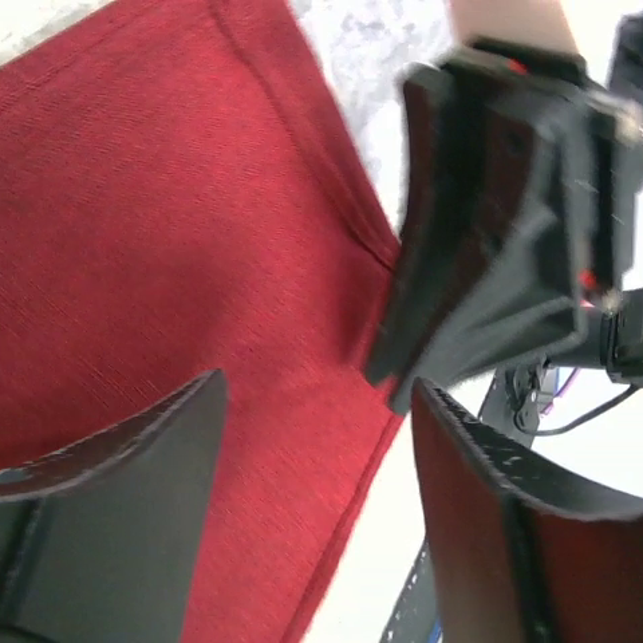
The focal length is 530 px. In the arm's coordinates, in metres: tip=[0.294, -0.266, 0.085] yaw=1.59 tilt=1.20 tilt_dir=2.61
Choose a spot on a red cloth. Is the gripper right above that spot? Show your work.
Red cloth: at (144, 206)
Going straight down, the gripper lands at: (177, 376)
Gap right in the picture ≈ -0.017 m
Gap up in the picture ≈ 0.058 m
Picture right, in the arm's axes = (cos(yaw), sin(yaw)) = (cos(1.59), sin(1.59)) = (-0.019, 1.000)
Picture up, in the arm's axes = (-sin(yaw), cos(yaw)) = (-1.000, -0.019)
Move = gap right × picture right + gap up × picture up = -0.017 × (-0.019, 1.000) + 0.058 × (-1.000, -0.019) = (-0.058, -0.018) m
Goal = tip + move = (0.294, -0.266) + (-0.058, -0.018) = (0.236, -0.284) m
Distance to move = √((-0.058)² + (-0.018)²) = 0.061 m
Lined up (within 0.02 m)? 0.061 ≥ 0.02, so no
